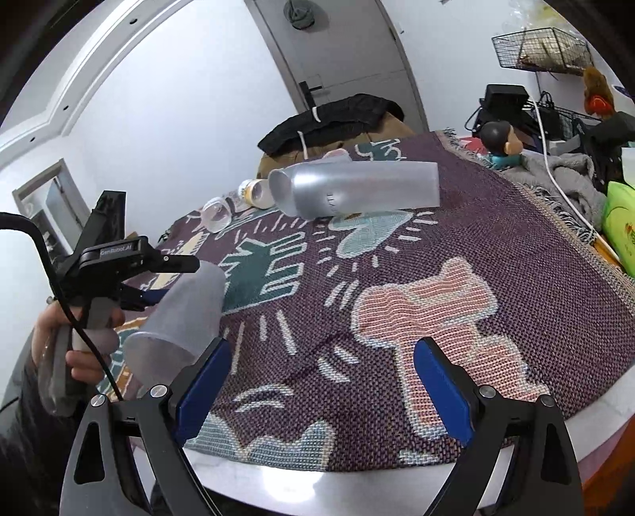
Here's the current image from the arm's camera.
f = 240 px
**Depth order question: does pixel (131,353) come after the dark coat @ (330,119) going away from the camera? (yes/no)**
no

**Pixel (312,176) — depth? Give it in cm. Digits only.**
30.4

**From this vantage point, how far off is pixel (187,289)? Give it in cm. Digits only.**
21.8

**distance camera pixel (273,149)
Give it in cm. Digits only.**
75.7

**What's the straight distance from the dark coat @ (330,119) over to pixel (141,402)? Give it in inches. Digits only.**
32.8

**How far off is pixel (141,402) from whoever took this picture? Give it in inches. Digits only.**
2.3

